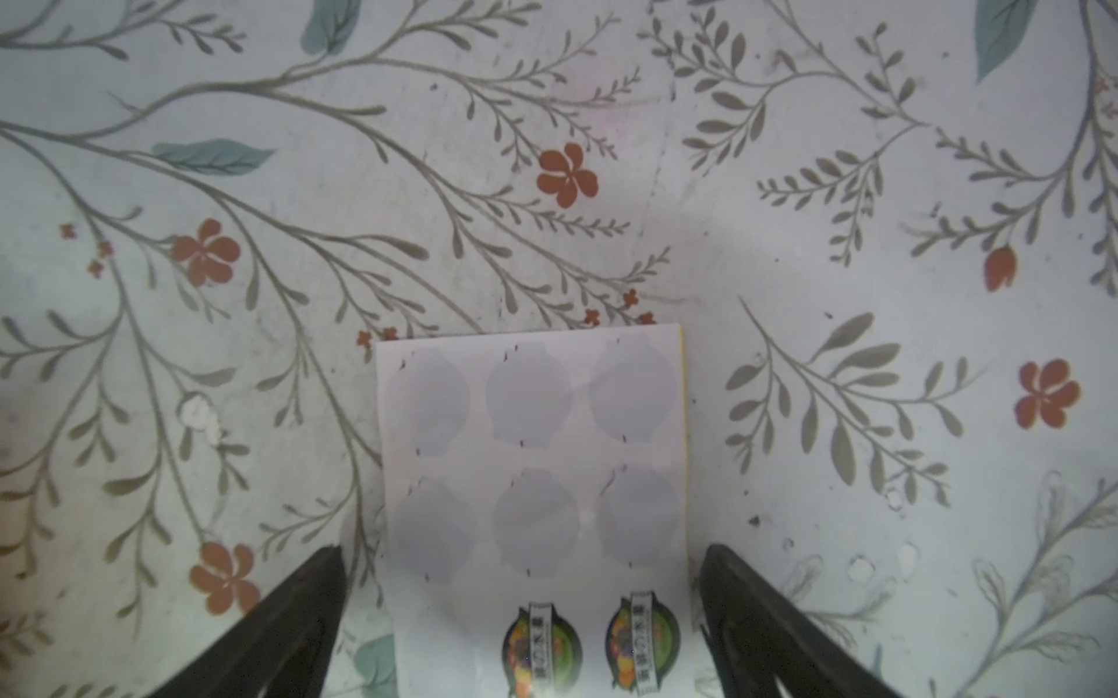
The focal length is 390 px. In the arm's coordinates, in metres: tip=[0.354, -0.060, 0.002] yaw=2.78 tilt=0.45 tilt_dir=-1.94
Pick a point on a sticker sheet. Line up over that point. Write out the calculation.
Sticker sheet: at (532, 459)
Where the gripper would land: (532, 564)
Error right in the image ≈ 0.000 m
Error up in the image ≈ 0.025 m
Image right, in the arm's axes = (cos(yaw), sin(yaw)) = (cos(2.78), sin(2.78)) = (-0.935, 0.354)
Image up, in the arm's axes = (-sin(yaw), cos(yaw)) = (-0.354, -0.935)
Move = error right * image right + error up * image up = 0.000 * (-0.935, 0.354) + 0.025 * (-0.354, -0.935) = (-0.009, -0.023) m
New position = tip + move = (0.354, -0.060) + (-0.009, -0.023) = (0.345, -0.083) m
Length of the move = sqrt((-0.009)^2 + (-0.023)^2) = 0.025 m
Lined up already (within 0.02 m)? 0.025 >= 0.02, so no
